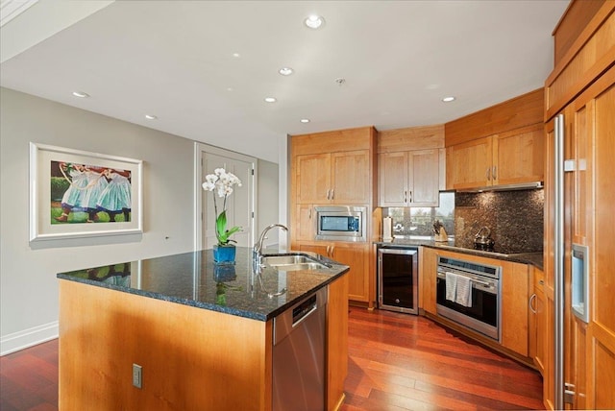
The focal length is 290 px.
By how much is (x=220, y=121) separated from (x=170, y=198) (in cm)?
138

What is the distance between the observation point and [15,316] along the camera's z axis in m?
2.63

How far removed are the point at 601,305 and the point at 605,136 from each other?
63 cm

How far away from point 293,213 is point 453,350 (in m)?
2.47

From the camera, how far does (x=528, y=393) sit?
2.03 metres

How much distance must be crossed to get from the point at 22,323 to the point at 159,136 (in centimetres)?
245

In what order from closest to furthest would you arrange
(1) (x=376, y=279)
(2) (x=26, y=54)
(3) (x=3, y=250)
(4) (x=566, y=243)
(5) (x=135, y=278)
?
1. (4) (x=566, y=243)
2. (5) (x=135, y=278)
3. (2) (x=26, y=54)
4. (3) (x=3, y=250)
5. (1) (x=376, y=279)

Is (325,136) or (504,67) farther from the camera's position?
(325,136)

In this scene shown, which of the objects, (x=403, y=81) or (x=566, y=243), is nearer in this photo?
(x=566, y=243)

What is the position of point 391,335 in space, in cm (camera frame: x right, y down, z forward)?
(86, 132, 293)

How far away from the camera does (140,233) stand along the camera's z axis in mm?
3648

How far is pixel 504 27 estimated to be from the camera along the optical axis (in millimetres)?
1691

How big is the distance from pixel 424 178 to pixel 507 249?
4.00ft

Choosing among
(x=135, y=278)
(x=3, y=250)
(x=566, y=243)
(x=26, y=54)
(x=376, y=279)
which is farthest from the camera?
(x=376, y=279)

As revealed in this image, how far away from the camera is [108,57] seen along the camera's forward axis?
6.58ft

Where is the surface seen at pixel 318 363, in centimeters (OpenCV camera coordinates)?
(6, 87, 159)

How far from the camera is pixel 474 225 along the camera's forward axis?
3.52 m

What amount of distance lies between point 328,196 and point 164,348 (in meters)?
2.88

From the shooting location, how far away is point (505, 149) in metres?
2.86

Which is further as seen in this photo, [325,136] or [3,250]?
[325,136]

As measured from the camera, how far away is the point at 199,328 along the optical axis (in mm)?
1261

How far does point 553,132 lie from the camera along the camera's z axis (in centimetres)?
152

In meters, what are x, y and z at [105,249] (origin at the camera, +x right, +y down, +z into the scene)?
(-2.31, 0.50, 3.29)
